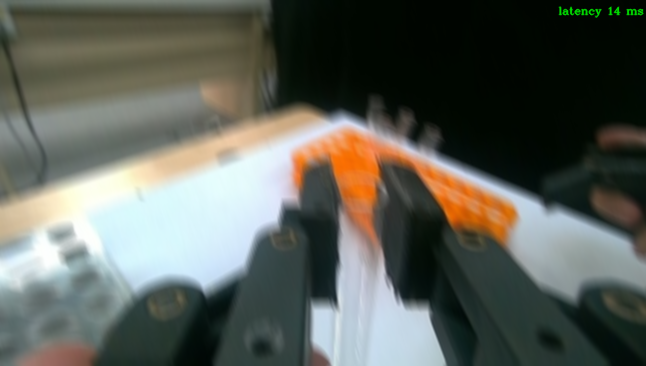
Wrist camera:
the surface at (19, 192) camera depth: 130 cm
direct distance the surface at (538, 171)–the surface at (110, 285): 109 cm
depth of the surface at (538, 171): 97 cm
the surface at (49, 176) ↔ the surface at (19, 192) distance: 13 cm
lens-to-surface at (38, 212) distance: 36 cm
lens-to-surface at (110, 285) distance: 20 cm
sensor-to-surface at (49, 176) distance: 141 cm
